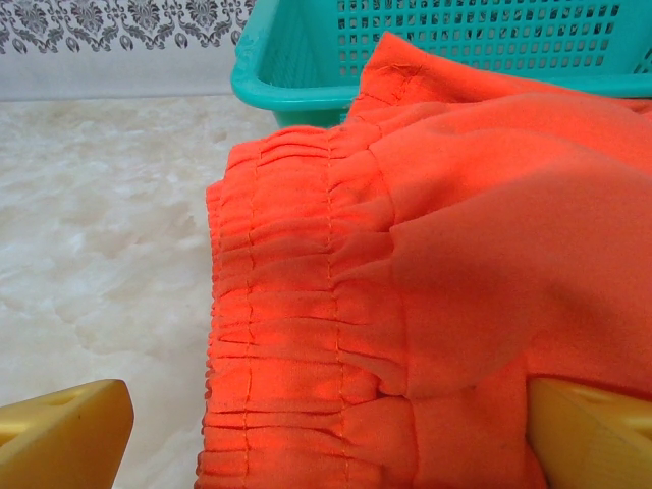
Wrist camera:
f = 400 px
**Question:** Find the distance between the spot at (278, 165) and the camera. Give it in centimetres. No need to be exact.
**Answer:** 11 cm from the camera.

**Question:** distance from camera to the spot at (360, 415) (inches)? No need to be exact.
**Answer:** The spot at (360, 415) sits about 3 in away.

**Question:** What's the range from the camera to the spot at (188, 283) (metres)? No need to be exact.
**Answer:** It's about 0.24 m away.

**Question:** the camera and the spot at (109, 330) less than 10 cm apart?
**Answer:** no

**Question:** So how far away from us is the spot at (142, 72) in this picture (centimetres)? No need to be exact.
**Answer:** Approximately 43 cm.

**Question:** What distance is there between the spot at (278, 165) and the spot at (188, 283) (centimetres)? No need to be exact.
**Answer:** About 15 cm.

